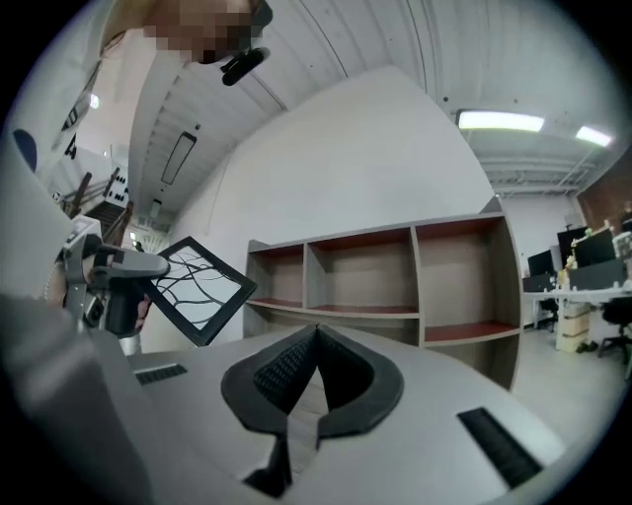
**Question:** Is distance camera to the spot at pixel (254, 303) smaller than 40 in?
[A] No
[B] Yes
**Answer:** B

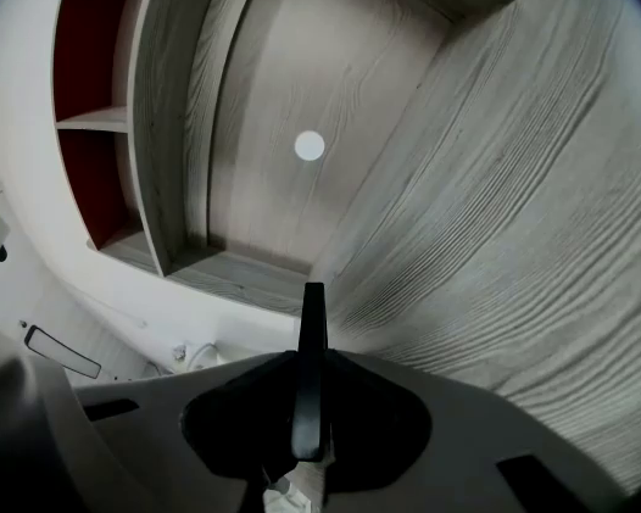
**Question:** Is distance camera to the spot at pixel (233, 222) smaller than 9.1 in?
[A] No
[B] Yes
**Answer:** A

